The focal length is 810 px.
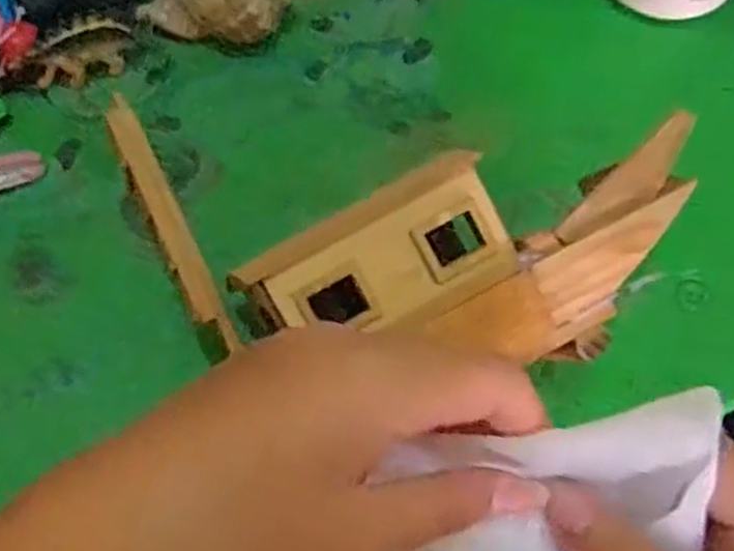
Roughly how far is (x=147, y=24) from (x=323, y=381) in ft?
0.99

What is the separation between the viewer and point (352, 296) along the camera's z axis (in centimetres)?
31.8

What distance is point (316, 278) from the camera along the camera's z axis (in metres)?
0.32

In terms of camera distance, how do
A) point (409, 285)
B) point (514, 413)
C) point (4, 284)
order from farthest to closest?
point (4, 284) > point (409, 285) > point (514, 413)

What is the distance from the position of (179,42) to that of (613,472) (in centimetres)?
32.1

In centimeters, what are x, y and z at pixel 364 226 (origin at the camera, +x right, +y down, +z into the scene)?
(-0.3, -1.9, 32.6)

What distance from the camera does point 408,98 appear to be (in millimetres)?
439

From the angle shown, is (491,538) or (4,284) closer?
(491,538)

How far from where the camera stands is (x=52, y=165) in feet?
1.33

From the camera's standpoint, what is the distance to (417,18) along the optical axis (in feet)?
1.55

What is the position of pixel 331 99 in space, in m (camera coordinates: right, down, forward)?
(-0.021, -0.092, 0.442)

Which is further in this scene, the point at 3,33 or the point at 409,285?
the point at 3,33

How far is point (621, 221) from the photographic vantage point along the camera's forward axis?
0.35 meters

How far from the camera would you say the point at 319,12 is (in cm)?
45.9

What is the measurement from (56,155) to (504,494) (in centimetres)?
29.7

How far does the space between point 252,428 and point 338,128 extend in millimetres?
262

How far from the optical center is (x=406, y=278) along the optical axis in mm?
324

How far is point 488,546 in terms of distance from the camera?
241 millimetres

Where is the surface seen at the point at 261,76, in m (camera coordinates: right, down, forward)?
(-0.059, -0.107, 0.445)

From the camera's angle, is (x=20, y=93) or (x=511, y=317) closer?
(x=511, y=317)

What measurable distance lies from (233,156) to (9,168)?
0.12m

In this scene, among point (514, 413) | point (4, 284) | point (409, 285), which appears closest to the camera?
point (514, 413)

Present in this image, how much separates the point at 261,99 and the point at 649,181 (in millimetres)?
197
